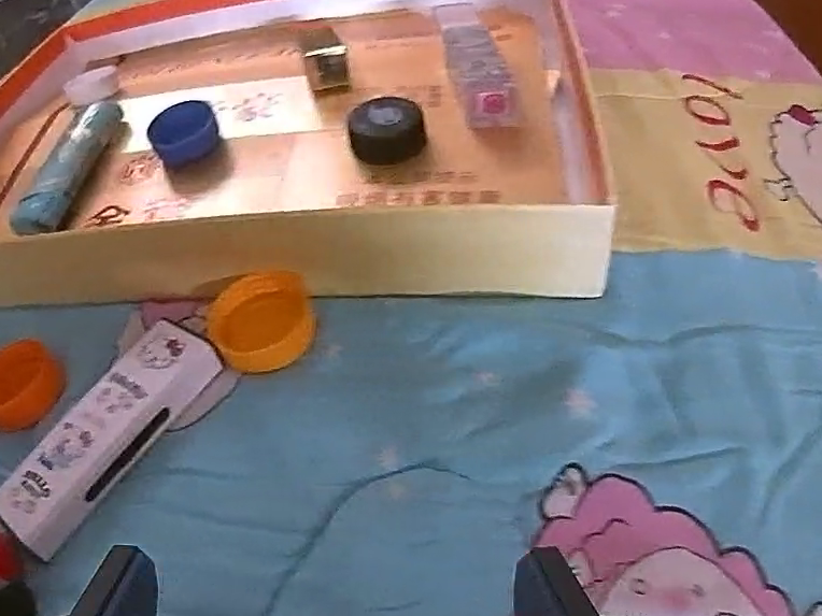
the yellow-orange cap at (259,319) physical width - 31 mm
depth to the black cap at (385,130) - 228 mm
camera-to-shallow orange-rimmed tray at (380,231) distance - 176 mm
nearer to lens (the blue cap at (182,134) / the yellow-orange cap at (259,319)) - the yellow-orange cap
